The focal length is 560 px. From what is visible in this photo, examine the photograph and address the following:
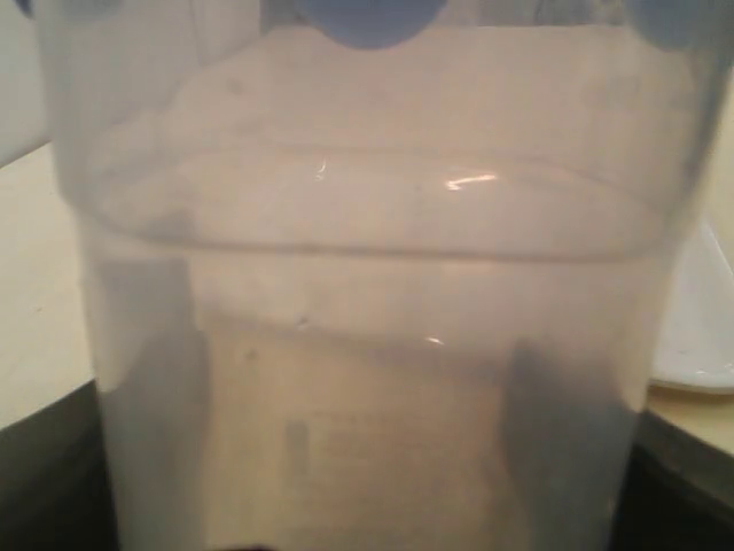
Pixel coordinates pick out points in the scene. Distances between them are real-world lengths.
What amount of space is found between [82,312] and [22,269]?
6.4cm

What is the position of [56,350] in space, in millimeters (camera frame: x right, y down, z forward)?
(-137, 45, 253)

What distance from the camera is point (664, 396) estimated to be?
21.4 centimetres

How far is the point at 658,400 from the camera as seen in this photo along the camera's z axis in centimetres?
21.3

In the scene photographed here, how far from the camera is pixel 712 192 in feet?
1.149

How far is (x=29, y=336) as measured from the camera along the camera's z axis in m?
0.263

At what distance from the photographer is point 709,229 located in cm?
31.2

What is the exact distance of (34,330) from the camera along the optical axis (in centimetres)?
26.6

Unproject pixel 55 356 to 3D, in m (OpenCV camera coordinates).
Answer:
(-0.135, 0.047, 0.250)

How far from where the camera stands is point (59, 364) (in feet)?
0.805

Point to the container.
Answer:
(367, 288)

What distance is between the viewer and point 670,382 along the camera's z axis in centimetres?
21.9
